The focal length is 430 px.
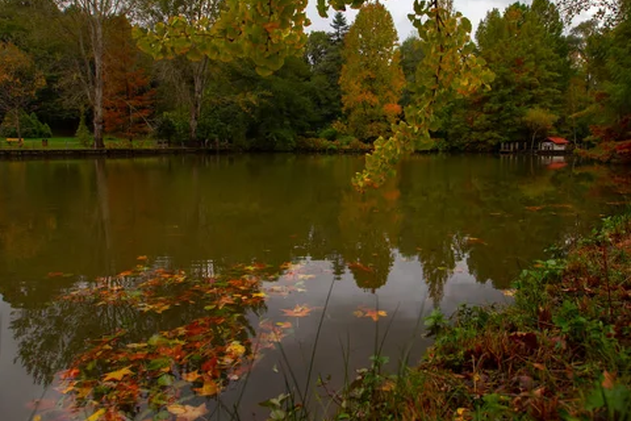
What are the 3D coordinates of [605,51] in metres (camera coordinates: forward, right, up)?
(17.50, 12.39, 6.77)

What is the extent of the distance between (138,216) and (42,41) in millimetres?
27939

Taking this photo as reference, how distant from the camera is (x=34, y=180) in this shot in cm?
1468

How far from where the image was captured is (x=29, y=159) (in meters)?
23.6

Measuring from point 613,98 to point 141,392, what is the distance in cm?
1954

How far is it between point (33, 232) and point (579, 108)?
41.9m

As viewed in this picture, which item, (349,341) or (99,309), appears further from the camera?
(99,309)

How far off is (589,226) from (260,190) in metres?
8.63

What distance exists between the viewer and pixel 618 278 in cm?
336

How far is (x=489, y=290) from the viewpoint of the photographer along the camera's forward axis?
465 cm

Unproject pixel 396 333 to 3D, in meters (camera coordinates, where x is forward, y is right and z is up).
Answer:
(3.67, 0.69, -1.03)

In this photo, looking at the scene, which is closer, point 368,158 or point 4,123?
point 368,158

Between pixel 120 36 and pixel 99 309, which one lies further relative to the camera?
pixel 120 36

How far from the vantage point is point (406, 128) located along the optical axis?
2905mm

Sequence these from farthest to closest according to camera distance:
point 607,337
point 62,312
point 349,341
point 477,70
1. point 62,312
2. point 349,341
3. point 477,70
4. point 607,337

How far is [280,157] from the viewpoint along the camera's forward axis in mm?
29830

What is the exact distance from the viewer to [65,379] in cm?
311

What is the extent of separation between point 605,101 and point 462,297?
18455mm

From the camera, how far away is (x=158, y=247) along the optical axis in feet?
21.6

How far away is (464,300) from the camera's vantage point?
4348 mm

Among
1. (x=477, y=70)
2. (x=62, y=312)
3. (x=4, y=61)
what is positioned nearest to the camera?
(x=477, y=70)

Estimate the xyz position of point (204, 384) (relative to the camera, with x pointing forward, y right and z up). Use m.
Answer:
(2.93, -0.72, -1.13)

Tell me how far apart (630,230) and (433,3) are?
15.4 ft
